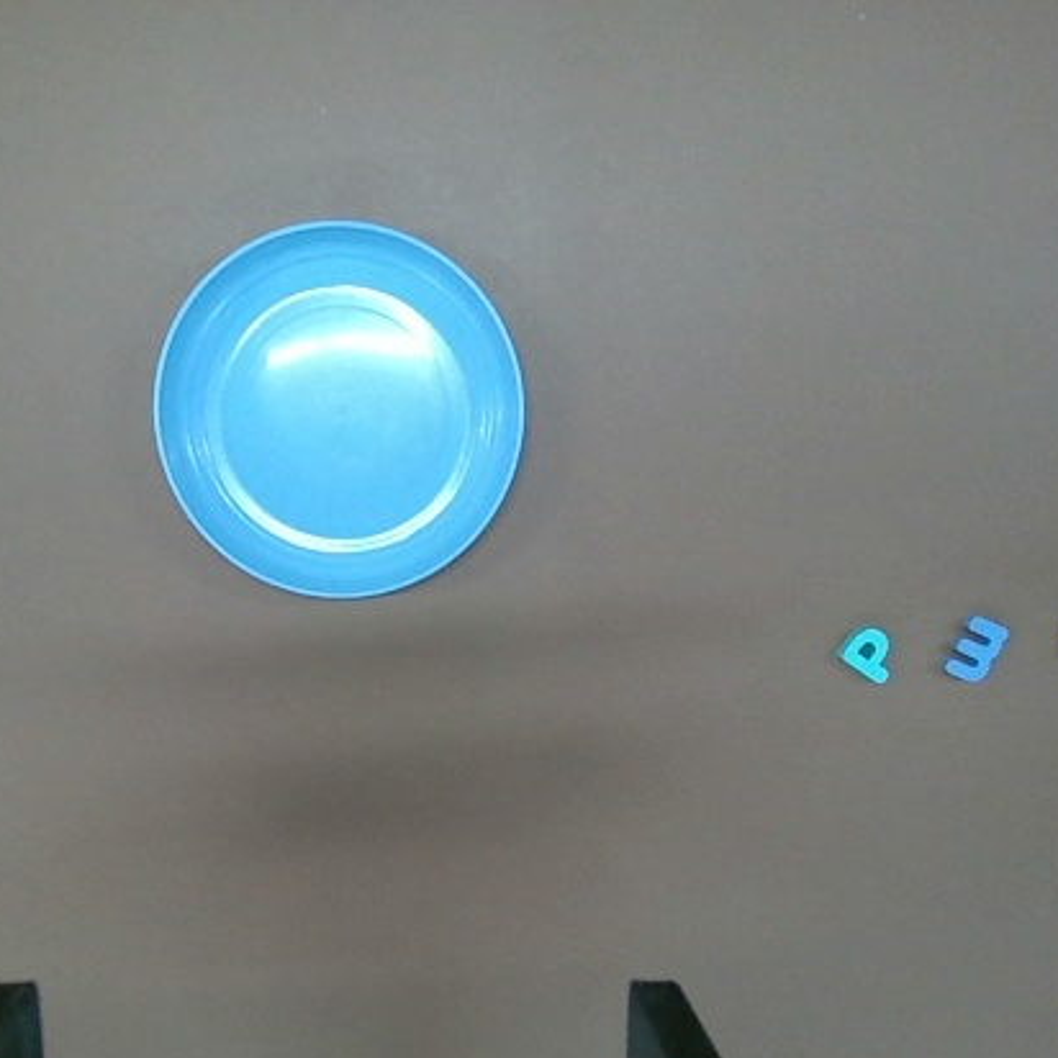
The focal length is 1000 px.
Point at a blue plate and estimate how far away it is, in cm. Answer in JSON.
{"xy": [337, 396], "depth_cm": 54.6}
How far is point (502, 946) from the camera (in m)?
0.615
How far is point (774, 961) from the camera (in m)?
0.616
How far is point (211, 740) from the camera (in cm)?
59.0
